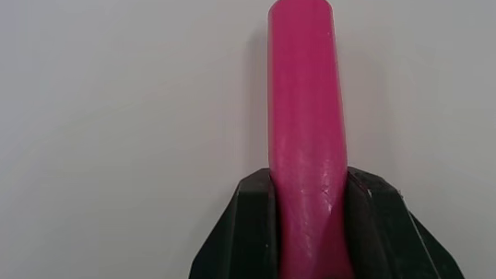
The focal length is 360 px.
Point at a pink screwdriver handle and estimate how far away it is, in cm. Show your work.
Position in the image: (307, 134)
Endpoints: (269, 142), (343, 138)
Apparent span = sqrt((343 - 269)**2 + (142 - 138)**2) = 74 px
Actual span ~ 1.9 cm
Distance from the camera = focal length * actual span / apparent span = 360 * 1.9 / 74 = 9.2 cm
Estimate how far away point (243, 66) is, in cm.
12.3
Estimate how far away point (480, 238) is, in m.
0.098
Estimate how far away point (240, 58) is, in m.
0.124
